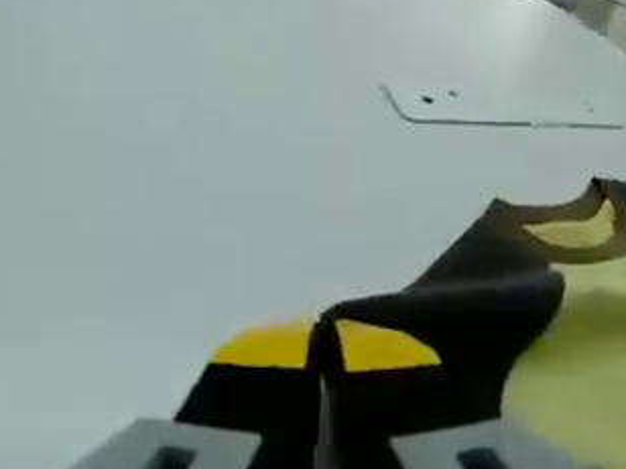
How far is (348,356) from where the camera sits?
0.343ft

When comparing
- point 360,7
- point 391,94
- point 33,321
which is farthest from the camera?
point 360,7

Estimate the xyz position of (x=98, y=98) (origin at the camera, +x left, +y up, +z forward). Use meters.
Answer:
(0.145, 0.085, 0.251)

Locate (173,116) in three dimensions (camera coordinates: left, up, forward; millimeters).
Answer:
(88, 71, 252)

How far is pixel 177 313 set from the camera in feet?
0.539

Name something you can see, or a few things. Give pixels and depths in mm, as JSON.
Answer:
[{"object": "desk", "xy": [98, 153], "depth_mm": 216}]

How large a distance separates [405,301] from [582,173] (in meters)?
0.246

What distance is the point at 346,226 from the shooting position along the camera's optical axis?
0.707 ft

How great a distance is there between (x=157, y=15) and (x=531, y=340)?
1.340 feet

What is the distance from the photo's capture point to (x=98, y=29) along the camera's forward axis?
0.320m

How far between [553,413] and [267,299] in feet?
0.430

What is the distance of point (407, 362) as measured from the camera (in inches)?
3.93

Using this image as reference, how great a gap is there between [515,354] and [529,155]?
7.69 inches

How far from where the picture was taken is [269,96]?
0.288 meters

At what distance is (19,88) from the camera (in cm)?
24.0

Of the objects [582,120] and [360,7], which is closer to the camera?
[582,120]

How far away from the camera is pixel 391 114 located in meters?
0.300

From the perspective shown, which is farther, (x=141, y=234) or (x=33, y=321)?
(x=141, y=234)
